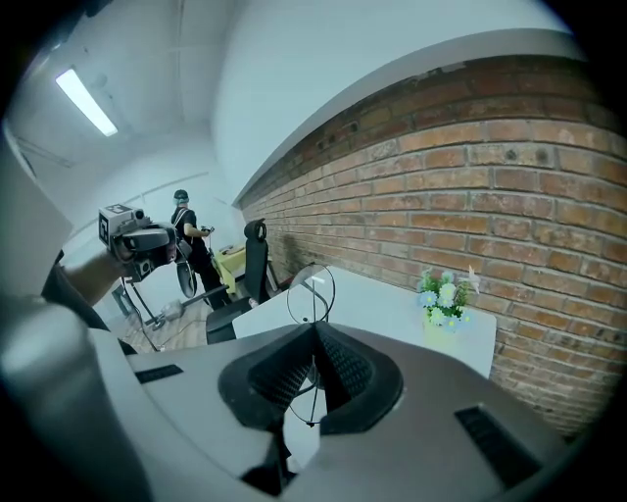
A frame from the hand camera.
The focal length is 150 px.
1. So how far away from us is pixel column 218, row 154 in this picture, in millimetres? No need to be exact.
1884
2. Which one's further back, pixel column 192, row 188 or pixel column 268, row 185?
pixel column 192, row 188
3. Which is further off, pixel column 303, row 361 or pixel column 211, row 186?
pixel column 211, row 186
